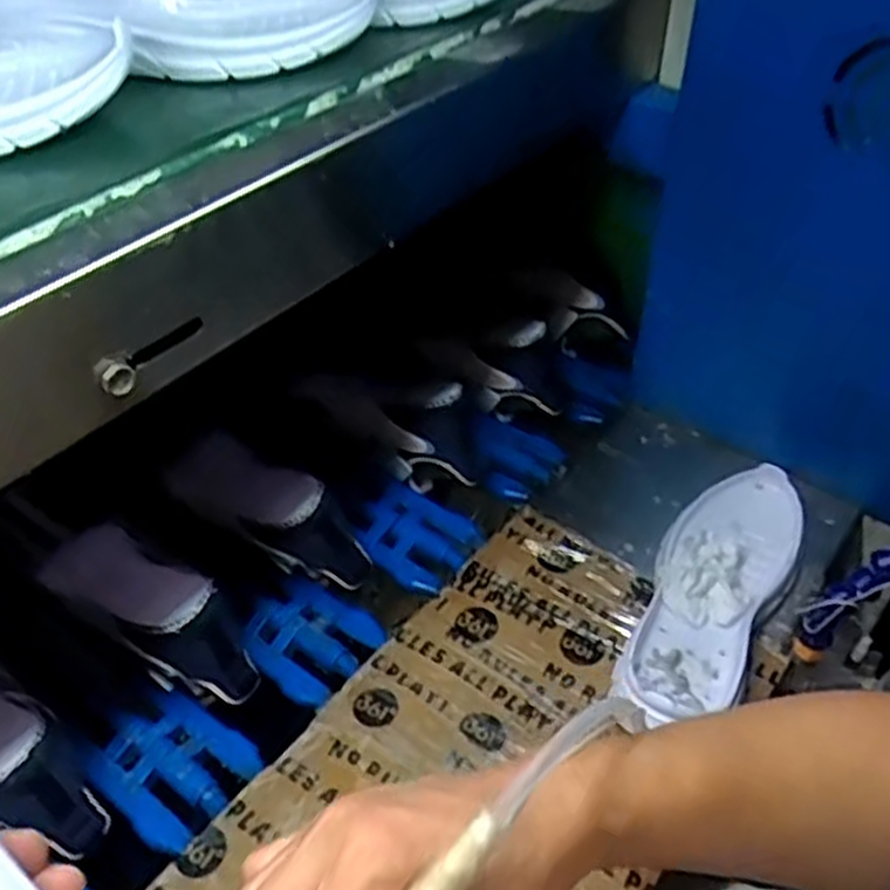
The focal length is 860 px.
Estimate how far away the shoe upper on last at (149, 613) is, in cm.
67.3
